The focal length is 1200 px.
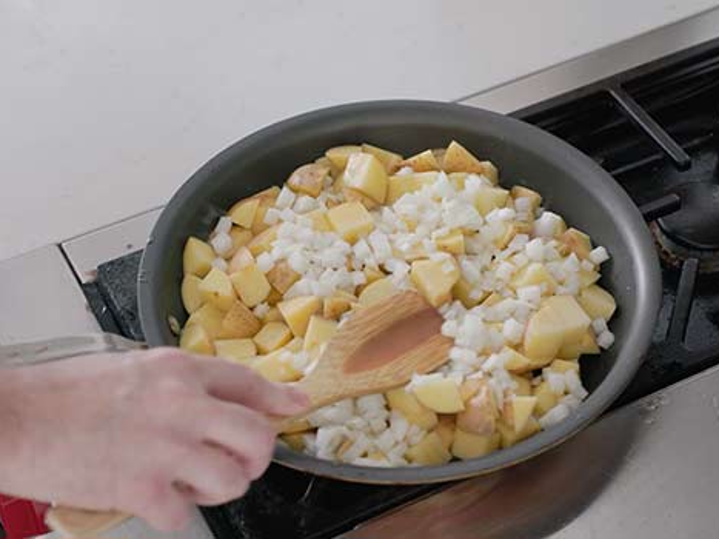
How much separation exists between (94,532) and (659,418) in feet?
1.47

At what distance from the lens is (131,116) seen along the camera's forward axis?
1235 mm

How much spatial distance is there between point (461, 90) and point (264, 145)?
302 millimetres

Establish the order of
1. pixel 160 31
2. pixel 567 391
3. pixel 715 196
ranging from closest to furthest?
pixel 567 391
pixel 715 196
pixel 160 31

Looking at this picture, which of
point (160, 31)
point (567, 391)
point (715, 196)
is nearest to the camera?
point (567, 391)

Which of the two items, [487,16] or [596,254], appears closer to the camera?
[596,254]

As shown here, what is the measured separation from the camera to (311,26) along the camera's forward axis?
133cm

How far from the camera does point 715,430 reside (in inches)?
36.8

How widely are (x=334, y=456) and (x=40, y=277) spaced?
0.36 m

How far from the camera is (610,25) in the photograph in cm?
132

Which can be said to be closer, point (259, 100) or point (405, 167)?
point (405, 167)

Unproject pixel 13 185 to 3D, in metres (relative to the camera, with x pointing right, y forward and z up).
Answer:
(-0.34, 1.17, 0.08)

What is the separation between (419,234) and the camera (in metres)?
1.00

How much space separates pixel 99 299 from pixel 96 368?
0.36 meters

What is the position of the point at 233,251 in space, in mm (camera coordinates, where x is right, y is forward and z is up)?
(-106, 1010, 15)

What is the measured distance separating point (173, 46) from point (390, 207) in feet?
1.29

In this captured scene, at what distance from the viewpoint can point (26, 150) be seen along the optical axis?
3.94 ft

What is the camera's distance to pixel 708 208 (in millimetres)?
1080

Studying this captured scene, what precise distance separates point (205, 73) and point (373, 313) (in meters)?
0.46

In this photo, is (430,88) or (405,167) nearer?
(405,167)

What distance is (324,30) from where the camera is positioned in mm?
1322

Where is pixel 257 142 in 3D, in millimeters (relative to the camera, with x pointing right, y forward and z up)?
(-87, 1028, 108)

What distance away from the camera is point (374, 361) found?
897 millimetres
